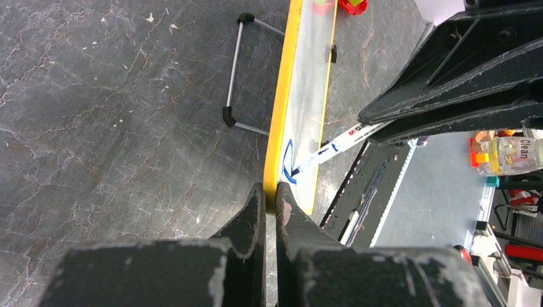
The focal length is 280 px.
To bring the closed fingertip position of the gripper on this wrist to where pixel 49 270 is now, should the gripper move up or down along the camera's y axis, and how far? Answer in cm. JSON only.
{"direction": "down", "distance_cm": 7.9}

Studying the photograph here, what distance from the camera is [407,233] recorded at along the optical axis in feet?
1.87

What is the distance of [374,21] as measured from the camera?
56.5 centimetres

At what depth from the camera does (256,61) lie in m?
0.38

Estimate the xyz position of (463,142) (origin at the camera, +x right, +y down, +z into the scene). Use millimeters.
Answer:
(540, -36, 791)

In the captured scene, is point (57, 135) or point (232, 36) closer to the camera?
point (57, 135)

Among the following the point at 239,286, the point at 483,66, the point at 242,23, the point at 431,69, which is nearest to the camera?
the point at 239,286

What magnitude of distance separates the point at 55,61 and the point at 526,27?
33.8 centimetres

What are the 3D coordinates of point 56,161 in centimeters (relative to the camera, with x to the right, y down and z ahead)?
(-19.2, 0.6, 24.0)

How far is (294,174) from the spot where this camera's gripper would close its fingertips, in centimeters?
3.3

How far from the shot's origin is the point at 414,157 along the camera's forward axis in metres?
0.61

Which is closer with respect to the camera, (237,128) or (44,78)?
(44,78)

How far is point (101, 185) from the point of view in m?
0.26

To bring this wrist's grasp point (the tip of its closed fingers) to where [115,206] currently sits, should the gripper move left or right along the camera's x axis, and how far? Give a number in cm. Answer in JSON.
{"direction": "left", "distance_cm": 15.2}

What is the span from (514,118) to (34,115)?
33.9 centimetres

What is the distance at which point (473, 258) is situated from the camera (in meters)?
0.73

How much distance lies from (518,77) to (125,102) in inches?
11.90

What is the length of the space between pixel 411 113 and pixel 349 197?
0.34m

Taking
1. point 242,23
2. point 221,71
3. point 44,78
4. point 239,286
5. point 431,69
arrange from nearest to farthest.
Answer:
point 239,286 < point 431,69 < point 44,78 < point 221,71 < point 242,23

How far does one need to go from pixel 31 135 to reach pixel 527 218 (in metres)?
5.17

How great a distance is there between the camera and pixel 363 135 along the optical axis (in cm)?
17.1

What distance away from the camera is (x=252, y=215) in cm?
9.8

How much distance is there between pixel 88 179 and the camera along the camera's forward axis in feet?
0.83

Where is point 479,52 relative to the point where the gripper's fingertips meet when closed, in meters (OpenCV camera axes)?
(0.115, -0.075, 0.002)

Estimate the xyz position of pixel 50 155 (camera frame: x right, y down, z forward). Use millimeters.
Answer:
(-196, 1, 238)

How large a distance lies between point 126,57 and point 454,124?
0.963 feet
